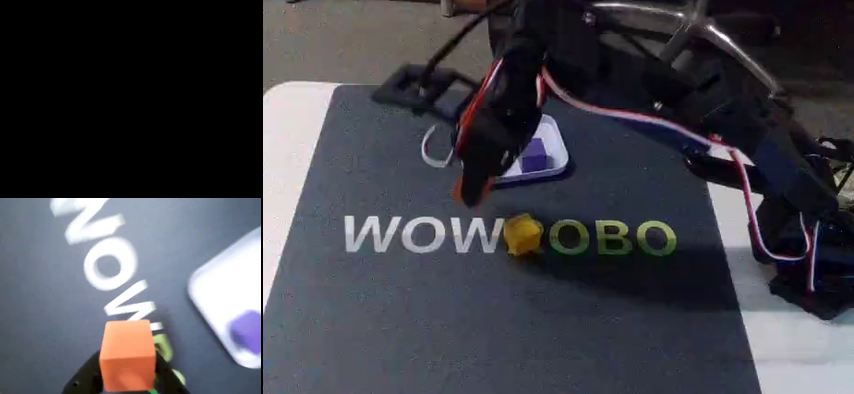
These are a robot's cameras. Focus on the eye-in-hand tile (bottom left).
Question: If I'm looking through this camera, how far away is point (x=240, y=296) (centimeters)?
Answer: Its depth is about 13.8 centimeters.

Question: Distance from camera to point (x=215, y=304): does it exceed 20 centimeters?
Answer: No.

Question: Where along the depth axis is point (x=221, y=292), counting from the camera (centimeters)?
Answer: Somewhere near 13.8 centimeters.

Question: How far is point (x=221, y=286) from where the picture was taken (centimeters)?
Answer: I'd estimate 13.7 centimeters.

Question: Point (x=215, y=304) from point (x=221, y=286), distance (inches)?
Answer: I'd say 0.7 inches.

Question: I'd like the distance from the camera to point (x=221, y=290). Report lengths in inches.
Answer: Maybe 5.4 inches.

